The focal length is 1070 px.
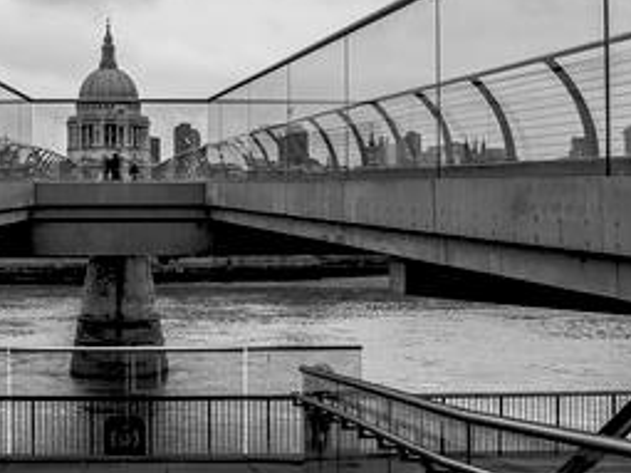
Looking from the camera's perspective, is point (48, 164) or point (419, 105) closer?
point (419, 105)

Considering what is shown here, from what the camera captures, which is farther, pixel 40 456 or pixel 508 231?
pixel 40 456

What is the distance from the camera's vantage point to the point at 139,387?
1662cm

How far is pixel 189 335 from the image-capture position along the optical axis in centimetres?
4384

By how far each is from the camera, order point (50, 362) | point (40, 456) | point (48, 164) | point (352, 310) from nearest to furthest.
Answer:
point (40, 456)
point (50, 362)
point (48, 164)
point (352, 310)

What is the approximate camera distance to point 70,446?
1207 cm

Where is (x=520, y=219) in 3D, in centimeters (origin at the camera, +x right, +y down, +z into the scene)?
(102, -9, 565)

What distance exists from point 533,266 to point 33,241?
1324 cm

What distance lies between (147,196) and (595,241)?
13471mm

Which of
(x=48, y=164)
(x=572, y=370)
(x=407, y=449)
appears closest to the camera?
(x=407, y=449)

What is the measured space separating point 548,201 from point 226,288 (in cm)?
6393

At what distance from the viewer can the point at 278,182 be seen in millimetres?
12301

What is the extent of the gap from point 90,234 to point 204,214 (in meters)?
1.96

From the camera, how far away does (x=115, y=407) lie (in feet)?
42.1

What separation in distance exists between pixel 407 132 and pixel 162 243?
10.6 meters

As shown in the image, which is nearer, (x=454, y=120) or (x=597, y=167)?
(x=597, y=167)

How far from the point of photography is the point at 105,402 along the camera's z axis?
12.4m

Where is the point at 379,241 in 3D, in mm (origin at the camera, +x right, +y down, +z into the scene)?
(484, 35, 8495)

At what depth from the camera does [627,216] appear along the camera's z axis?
4613 millimetres

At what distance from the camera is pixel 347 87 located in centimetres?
925

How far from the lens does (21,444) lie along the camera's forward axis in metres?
12.5

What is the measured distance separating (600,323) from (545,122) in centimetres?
4795

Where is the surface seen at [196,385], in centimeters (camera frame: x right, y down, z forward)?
(-193, 240, 1729)
